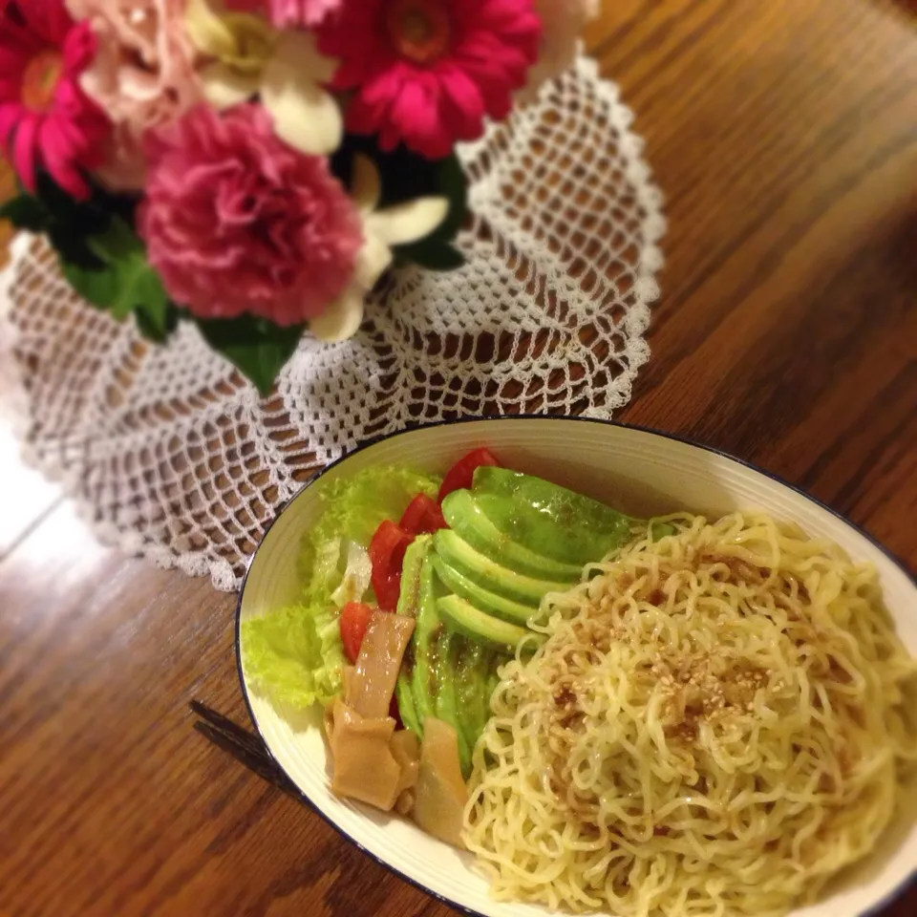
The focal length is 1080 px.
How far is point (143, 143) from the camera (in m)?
0.261
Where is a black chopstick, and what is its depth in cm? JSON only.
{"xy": [241, 746], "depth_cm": 38.0}
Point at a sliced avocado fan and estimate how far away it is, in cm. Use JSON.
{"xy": [489, 590], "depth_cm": 35.4}
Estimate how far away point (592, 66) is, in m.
0.401
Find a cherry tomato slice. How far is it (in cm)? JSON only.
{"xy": [388, 563], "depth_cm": 37.2}
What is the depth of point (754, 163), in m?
0.382
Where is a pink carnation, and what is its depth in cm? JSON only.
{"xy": [245, 219], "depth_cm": 25.6}
